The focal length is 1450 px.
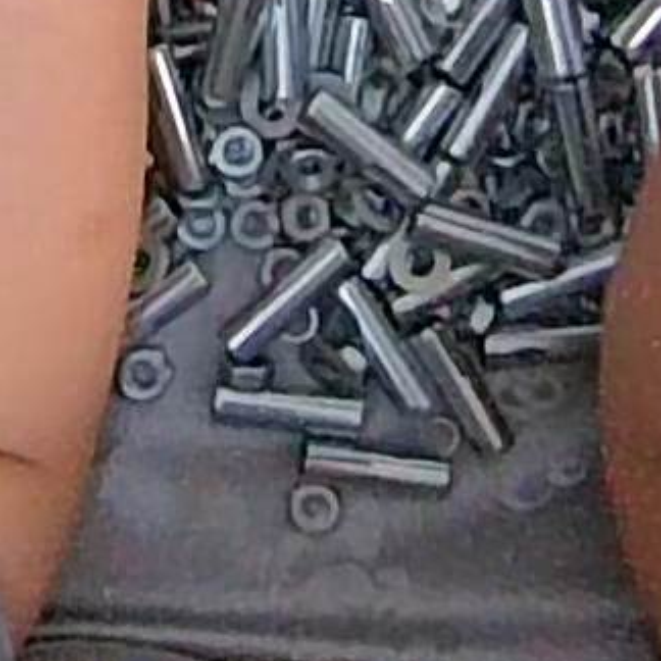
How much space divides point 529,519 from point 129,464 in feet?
0.352

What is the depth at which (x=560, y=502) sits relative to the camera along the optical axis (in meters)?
0.395

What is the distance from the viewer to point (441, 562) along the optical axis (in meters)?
0.391

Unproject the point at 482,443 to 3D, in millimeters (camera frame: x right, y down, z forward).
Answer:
(40, 29, 384)

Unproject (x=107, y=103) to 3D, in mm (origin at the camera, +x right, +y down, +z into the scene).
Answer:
(-42, -42, 268)

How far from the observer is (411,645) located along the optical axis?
0.387 m

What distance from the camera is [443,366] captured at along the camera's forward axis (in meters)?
0.380

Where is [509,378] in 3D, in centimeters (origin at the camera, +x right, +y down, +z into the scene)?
(4.8, 1.3, 39.5)

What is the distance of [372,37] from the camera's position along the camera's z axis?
0.364 m

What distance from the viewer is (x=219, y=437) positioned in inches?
15.10

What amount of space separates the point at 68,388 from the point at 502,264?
0.414 ft

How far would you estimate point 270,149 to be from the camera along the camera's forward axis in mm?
367

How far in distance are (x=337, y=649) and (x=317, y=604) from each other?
12 millimetres

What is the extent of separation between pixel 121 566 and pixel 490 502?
0.098m

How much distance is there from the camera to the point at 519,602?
0.391 m

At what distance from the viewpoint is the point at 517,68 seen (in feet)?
1.202

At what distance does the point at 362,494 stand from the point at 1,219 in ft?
0.516
